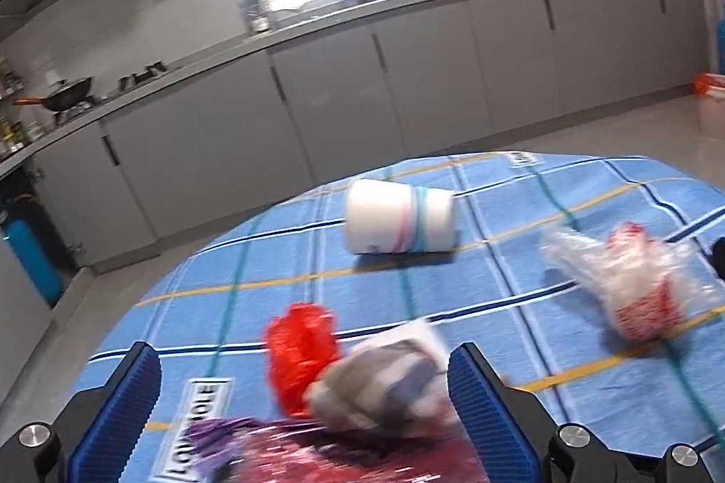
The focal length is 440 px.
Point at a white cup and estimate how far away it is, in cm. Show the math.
Position in the image: (386, 215)
Edges: (345, 216), (454, 216)
Apparent span = 454 - 345 = 109 px
Actual span ≈ 8.9 cm
Depth = focal length * actual span / apparent span = 440 * 8.9 / 109 = 35.9 cm
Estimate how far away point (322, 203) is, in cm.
49.6
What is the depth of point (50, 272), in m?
1.882
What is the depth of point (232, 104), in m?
1.741
